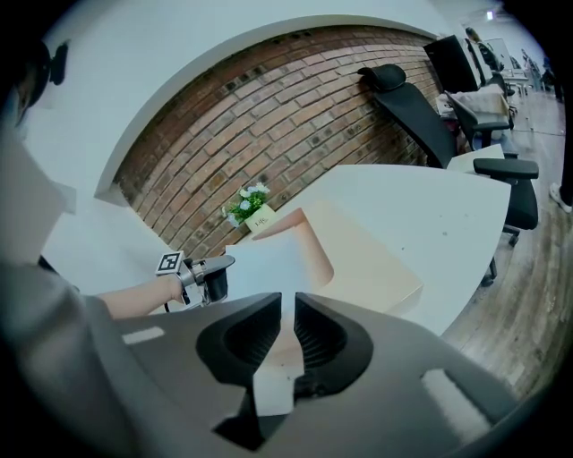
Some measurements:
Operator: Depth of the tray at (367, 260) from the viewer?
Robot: 11.8 centimetres.
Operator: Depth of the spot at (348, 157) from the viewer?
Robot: 57.9 centimetres.
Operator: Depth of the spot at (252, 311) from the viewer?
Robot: 7.2 centimetres.
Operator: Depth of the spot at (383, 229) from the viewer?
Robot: 19.3 centimetres.
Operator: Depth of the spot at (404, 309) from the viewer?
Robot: 8.5 centimetres.
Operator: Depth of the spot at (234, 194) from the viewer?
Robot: 54.5 centimetres.
